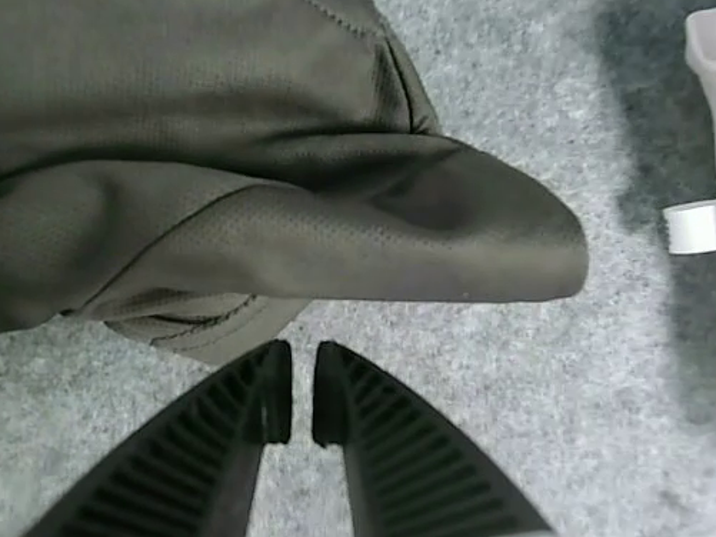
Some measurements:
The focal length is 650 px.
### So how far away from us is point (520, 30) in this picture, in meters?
around 0.183 m

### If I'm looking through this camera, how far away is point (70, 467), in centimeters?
around 18.6 cm

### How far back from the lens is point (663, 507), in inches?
around 8.3 in

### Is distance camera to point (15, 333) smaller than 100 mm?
no

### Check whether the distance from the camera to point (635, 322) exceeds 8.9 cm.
yes

